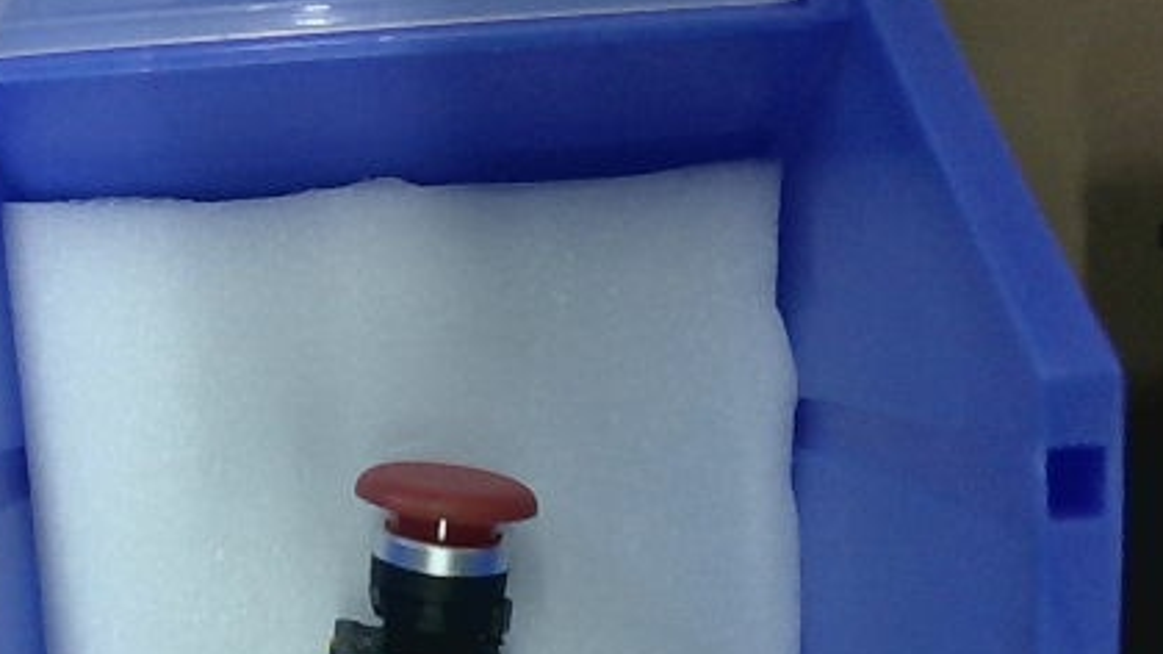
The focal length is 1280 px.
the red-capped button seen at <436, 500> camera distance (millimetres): 264
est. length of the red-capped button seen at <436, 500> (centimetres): 3.7
